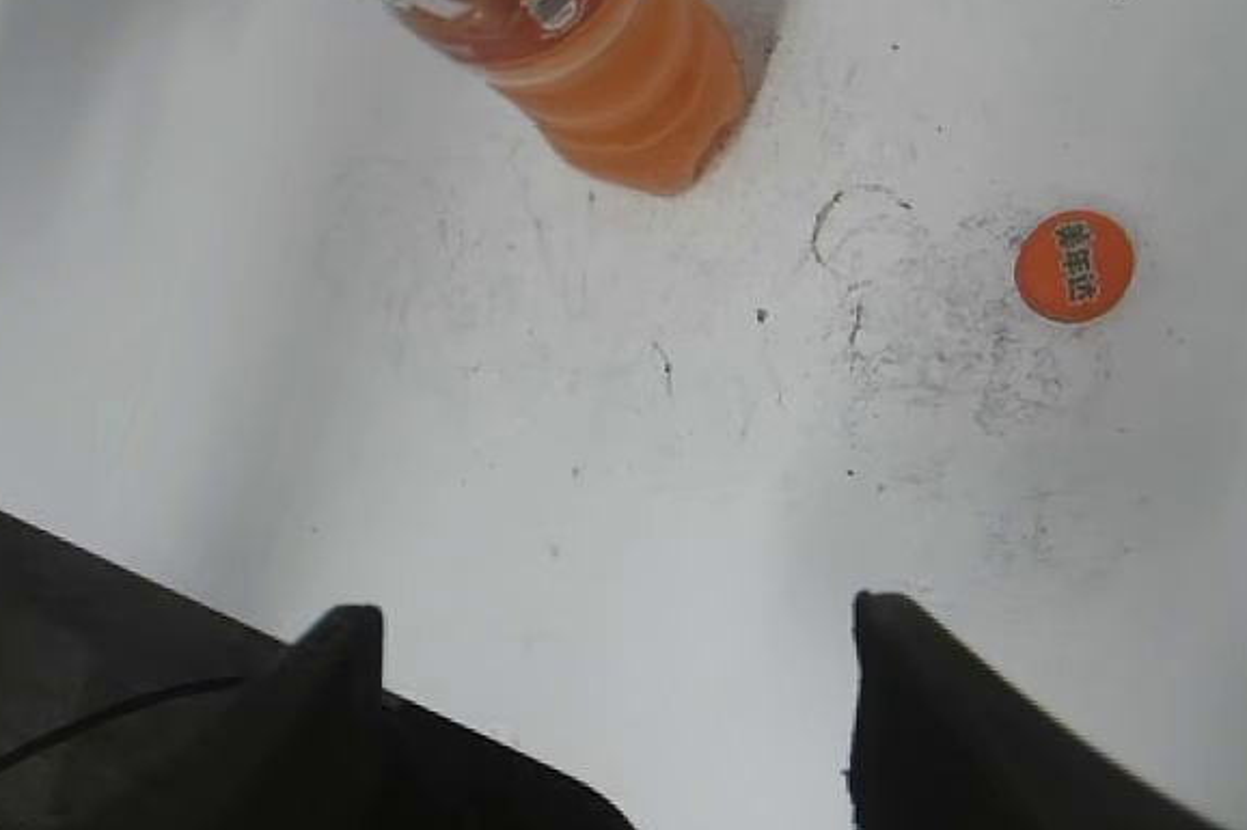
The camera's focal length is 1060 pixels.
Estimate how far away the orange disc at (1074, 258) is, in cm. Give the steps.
Real span ~ 3.0 cm
Edge pixels: (1074, 210), (1074, 322)
Span in pixels = 322 - 210 = 112 px
Depth = focal length * real span / span in pixels = 1060 * 3.0 / 112 = 28.4 cm
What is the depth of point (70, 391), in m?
0.410
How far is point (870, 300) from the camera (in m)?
0.315
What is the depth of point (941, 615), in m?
0.307
